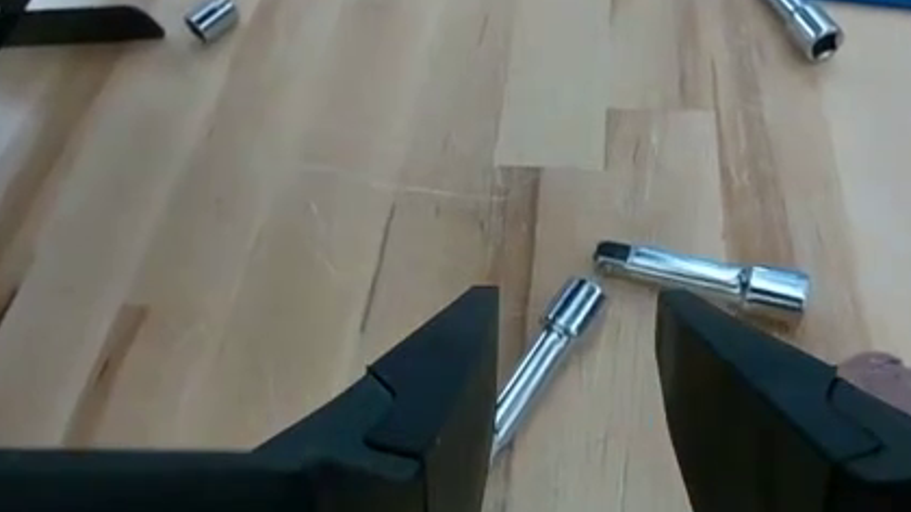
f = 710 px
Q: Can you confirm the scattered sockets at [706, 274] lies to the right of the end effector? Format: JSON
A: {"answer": true}
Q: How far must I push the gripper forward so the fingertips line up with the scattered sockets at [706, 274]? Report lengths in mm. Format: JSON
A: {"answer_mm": 117}
